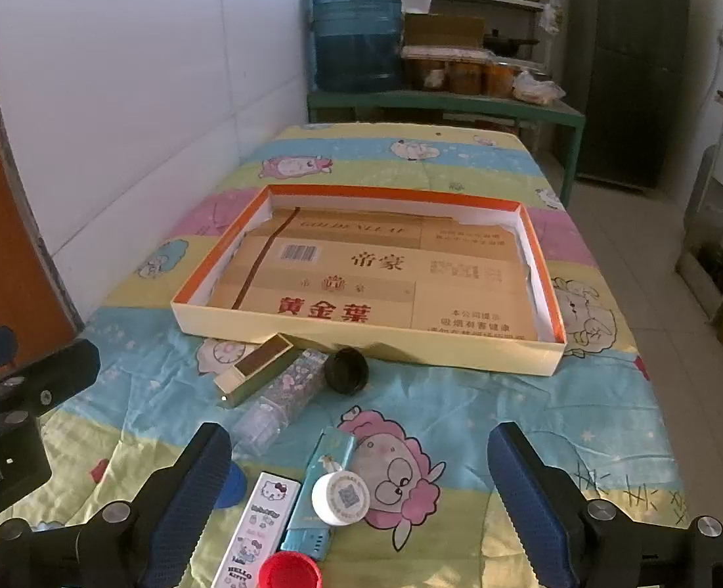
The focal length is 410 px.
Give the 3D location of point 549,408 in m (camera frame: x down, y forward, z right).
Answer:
(0.077, 0.249, 0.130)

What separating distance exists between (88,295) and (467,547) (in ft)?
1.268

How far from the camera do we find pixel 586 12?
1.422 m

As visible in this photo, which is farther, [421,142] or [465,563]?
[421,142]

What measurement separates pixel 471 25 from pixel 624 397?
46.64 inches

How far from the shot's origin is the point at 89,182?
0.323 m

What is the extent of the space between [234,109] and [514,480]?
696 millimetres

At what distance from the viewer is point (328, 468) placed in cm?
21.0

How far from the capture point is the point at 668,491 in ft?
0.606

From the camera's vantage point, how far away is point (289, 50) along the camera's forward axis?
862 millimetres

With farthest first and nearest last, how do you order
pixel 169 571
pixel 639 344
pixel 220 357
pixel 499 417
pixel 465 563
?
pixel 639 344, pixel 220 357, pixel 499 417, pixel 465 563, pixel 169 571

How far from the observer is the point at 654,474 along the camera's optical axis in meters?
0.198

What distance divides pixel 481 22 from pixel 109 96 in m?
1.111

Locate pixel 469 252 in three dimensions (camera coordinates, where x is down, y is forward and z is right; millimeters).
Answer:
(-42, 392, 107)

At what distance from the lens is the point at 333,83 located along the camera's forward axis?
1.072m

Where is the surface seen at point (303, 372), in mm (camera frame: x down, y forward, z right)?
(51, 259, -38)

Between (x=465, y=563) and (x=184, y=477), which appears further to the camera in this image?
(x=465, y=563)

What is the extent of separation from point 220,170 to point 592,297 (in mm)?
550

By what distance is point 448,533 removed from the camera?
187 mm

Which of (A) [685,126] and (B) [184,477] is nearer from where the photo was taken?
(B) [184,477]

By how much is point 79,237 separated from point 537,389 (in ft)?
1.368

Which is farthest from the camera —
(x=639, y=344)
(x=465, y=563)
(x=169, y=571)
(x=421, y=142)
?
(x=639, y=344)

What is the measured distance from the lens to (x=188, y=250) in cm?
41.9
